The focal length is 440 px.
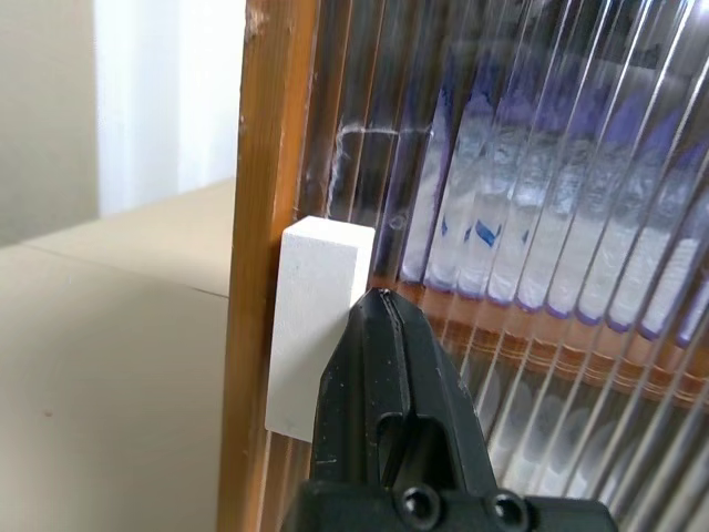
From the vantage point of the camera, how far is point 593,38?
0.309 feet

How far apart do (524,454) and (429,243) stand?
0.218ft

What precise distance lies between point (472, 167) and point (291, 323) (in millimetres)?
60

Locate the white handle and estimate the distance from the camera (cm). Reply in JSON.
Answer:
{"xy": [316, 321], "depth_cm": 10.2}

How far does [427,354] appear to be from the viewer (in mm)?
80

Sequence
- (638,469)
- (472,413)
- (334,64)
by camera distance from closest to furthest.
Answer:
(472,413) < (334,64) < (638,469)

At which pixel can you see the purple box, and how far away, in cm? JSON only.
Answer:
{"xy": [487, 212], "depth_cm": 11.4}

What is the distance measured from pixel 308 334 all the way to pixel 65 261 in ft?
1.403

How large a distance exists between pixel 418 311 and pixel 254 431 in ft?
0.193

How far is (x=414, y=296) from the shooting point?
116mm

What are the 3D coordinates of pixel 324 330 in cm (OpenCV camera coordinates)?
(-0.7, 1.5, 10.1)

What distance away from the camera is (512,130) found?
0.344ft

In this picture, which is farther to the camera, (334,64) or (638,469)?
(638,469)

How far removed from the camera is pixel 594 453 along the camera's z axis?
0.128m

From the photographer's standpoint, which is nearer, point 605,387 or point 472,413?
point 472,413

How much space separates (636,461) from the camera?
0.131 meters

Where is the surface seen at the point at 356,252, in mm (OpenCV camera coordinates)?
(0, -3, 97)

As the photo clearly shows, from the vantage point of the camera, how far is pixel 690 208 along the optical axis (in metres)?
0.103

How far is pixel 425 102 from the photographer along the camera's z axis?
0.342 ft
